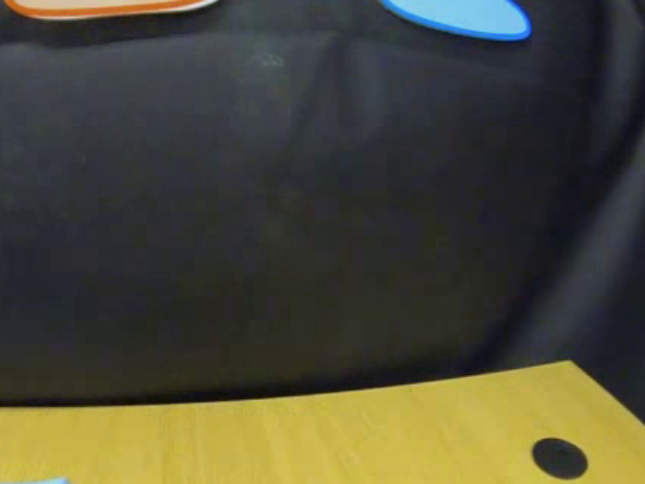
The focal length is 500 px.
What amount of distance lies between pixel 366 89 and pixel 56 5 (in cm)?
21.8

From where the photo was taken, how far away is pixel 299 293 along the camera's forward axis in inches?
14.42

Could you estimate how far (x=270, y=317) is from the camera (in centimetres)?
36.5

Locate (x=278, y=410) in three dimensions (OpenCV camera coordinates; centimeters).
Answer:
(-2.9, 15.0, 36.1)

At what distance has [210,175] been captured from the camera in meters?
0.313

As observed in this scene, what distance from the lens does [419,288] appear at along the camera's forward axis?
41.1 centimetres

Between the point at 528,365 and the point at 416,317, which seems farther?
the point at 528,365

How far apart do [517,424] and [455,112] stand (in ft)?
0.941

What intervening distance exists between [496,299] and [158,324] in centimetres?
32.3

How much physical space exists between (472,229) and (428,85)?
14.0cm

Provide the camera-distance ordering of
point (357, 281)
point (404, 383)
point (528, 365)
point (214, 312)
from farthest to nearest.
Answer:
point (528, 365)
point (404, 383)
point (357, 281)
point (214, 312)

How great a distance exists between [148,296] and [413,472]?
0.789 ft

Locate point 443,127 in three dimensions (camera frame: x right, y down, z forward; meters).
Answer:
(0.105, -0.104, 0.374)

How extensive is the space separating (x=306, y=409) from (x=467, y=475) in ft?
0.480

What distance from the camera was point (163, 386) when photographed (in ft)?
1.153

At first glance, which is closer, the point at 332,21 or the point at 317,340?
the point at 332,21

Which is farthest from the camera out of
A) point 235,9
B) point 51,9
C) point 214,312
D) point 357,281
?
point 357,281

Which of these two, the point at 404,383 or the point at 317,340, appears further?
the point at 404,383

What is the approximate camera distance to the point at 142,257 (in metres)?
0.312

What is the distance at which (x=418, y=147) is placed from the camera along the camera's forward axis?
36.9 centimetres

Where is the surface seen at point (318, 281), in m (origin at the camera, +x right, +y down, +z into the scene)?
(-0.003, 0.033, 0.370)

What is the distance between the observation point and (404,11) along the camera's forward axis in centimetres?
33.7

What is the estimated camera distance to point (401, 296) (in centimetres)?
40.6
